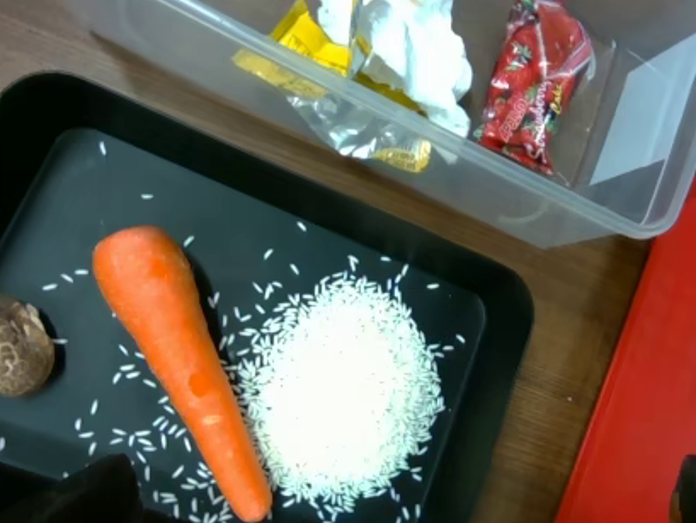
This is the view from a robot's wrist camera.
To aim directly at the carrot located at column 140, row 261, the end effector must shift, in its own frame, down.
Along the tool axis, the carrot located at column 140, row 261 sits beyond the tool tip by 15.4 cm.
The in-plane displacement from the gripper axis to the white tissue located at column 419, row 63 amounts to 0.5 cm right and 5.1 cm up.
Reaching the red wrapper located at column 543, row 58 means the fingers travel 7.7 cm right, 5.1 cm up and 27.4 cm forward.
